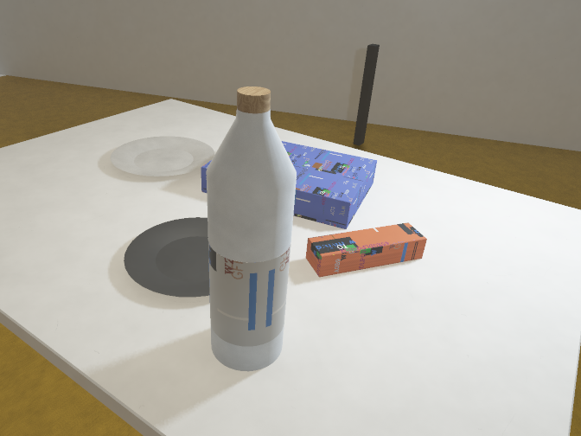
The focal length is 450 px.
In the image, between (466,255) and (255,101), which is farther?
(466,255)

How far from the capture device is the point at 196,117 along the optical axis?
128.3cm

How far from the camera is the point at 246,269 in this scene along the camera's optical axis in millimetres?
448

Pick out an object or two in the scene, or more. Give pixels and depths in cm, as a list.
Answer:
- box (364, 248): 69.0 cm
- plate (162, 156): 102.3 cm
- bottle (249, 236): 42.9 cm

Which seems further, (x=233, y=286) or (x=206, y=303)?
(x=206, y=303)

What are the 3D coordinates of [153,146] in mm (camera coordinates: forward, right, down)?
(1059, -324, -169)

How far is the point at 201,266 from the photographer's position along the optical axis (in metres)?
0.679

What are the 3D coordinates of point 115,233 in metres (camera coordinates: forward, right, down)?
(0.747, -0.293, 0.025)

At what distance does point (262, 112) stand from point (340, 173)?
0.496 m

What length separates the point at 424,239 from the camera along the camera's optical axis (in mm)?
727

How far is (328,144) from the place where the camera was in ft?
3.805

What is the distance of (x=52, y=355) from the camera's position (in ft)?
1.742

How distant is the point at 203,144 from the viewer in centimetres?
106.8

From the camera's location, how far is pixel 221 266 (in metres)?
0.457

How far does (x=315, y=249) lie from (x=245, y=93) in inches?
13.32

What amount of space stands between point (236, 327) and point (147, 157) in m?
0.642

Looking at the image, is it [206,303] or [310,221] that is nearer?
[206,303]

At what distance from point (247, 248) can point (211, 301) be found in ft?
0.337
